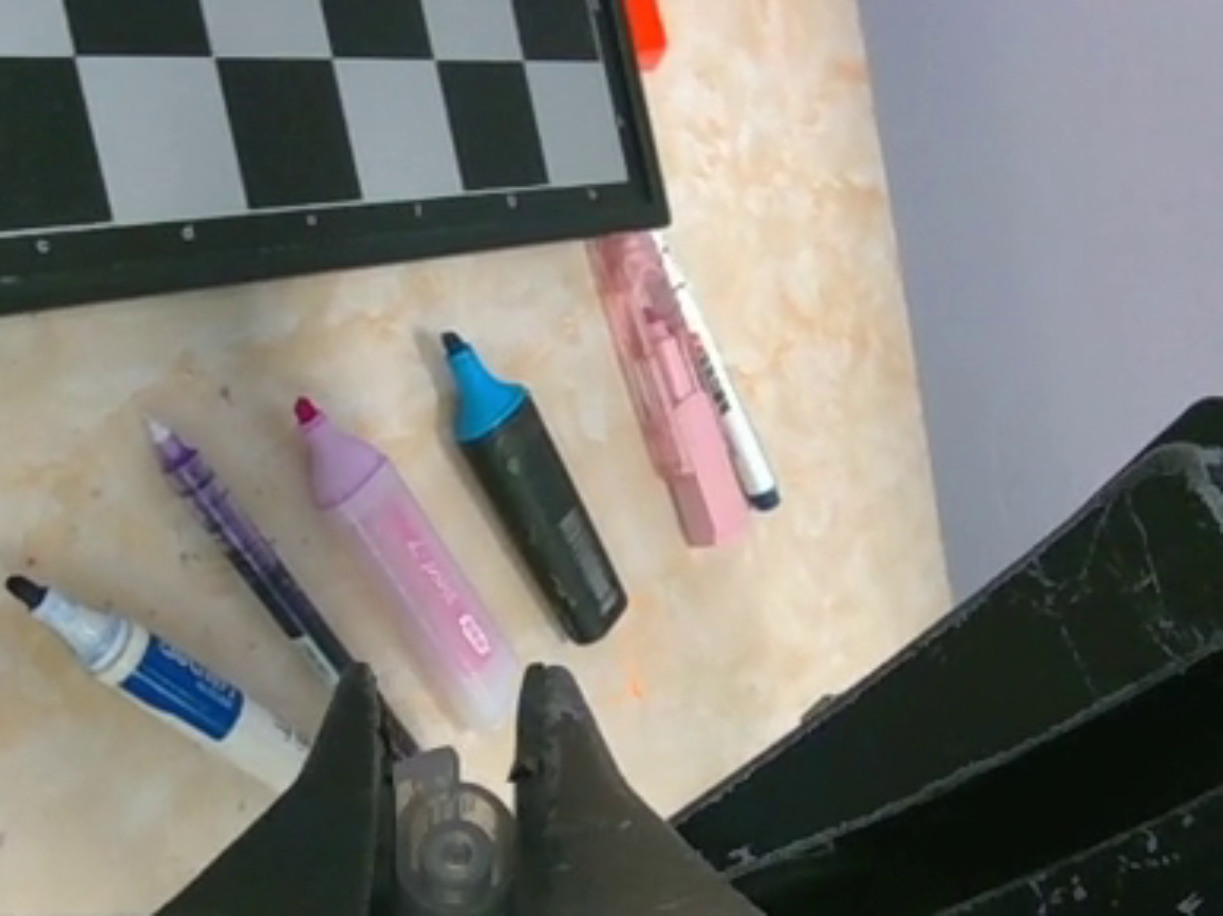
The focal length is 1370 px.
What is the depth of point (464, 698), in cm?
36.4
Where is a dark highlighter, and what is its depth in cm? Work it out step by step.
Position in the image: (502, 432)
Opposite edges: (450, 333), (601, 636)
Size in the image = √((601 - 450)² + (636 - 333)²) = 339 px
Actual size ≈ 9.8 cm
Depth = focal length · actual size / size in the image = 1370 · 9.8 / 339 = 39.6 cm
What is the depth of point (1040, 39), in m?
0.576
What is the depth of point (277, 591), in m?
0.326
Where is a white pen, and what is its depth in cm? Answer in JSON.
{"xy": [752, 470], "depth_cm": 46.1}
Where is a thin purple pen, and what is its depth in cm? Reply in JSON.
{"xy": [239, 537], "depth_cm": 32.0}
